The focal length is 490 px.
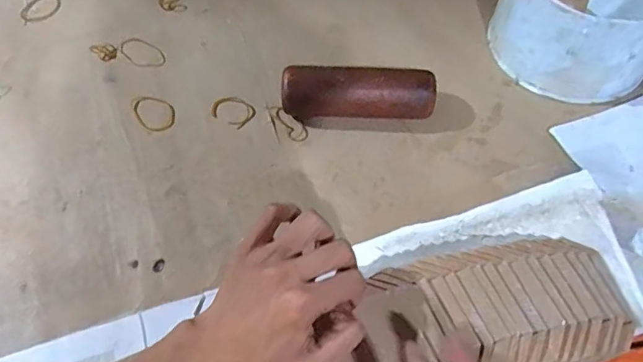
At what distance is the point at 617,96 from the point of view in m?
0.509

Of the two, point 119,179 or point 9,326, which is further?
point 119,179

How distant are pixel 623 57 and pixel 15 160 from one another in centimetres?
57.5

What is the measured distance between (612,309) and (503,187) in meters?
0.132

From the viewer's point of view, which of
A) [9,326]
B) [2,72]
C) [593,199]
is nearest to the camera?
[9,326]

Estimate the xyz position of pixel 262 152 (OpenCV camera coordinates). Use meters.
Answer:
(-0.057, -0.027, 0.472)

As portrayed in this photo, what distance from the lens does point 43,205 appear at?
43.3 cm

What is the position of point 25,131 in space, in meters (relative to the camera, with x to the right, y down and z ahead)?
(-0.285, -0.047, 0.468)

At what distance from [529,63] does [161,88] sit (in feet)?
1.243

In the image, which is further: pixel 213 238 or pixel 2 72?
pixel 2 72

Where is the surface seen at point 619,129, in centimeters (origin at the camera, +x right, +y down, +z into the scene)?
(29.9, -5.1, 48.9)

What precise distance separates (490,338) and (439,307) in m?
0.042

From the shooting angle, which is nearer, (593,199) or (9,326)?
(9,326)

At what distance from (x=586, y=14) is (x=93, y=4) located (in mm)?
510

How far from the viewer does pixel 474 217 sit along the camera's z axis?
44.1cm

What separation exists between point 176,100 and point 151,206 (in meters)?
0.124

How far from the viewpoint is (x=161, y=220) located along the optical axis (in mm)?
427

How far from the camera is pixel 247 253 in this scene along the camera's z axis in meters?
0.341

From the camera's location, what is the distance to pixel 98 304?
393mm

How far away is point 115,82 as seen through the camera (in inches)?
19.77

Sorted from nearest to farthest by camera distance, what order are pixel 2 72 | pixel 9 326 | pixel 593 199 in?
pixel 9 326 < pixel 593 199 < pixel 2 72

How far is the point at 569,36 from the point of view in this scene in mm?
452

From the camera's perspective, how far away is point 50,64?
51.0 centimetres
